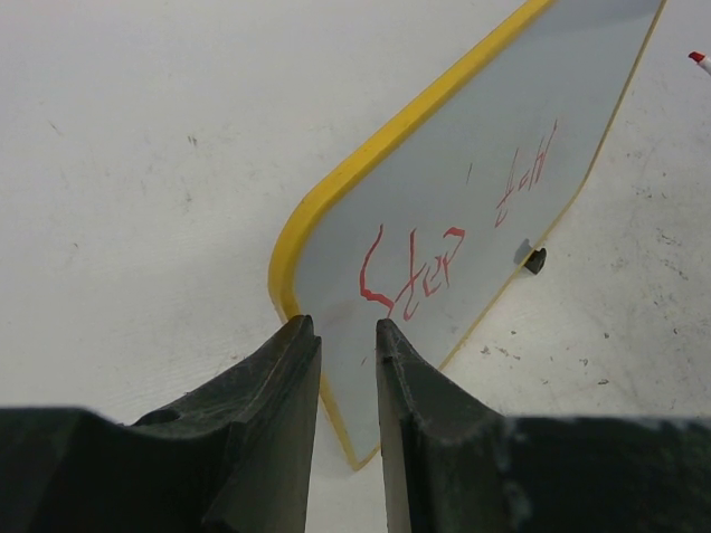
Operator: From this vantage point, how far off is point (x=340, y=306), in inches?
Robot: 6.8 in.
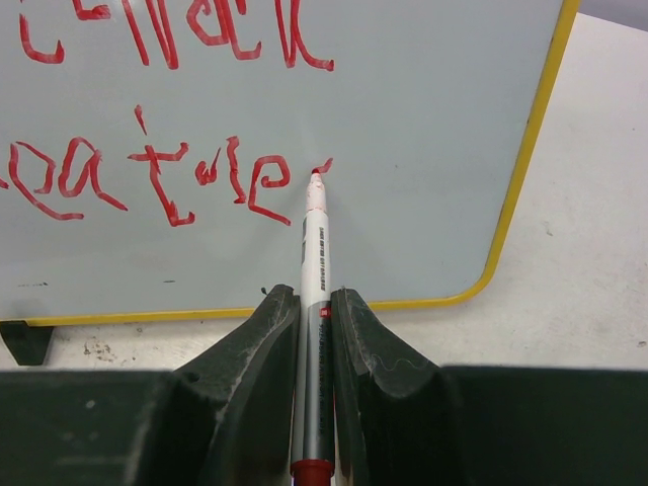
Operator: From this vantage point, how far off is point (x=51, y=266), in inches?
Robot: 8.6 in.
